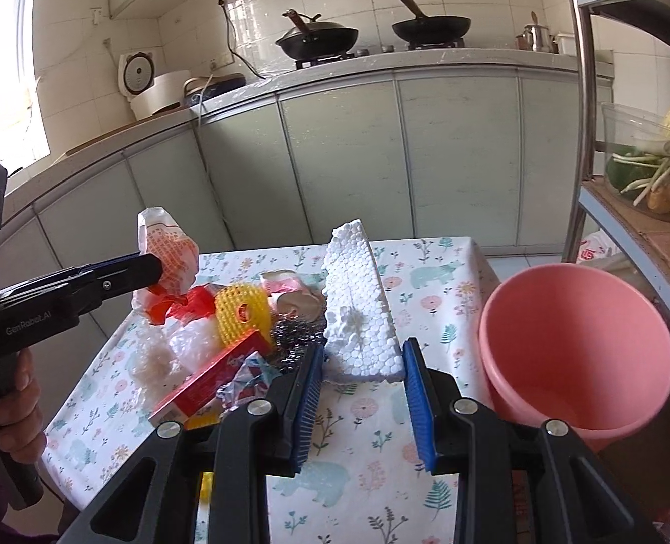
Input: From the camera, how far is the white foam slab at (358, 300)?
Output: 14.0 cm
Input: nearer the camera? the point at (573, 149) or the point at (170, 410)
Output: the point at (170, 410)
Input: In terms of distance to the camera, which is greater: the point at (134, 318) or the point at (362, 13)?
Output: the point at (362, 13)
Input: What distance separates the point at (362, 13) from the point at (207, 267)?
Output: 135.3 cm
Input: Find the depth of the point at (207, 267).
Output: 48.9 cm
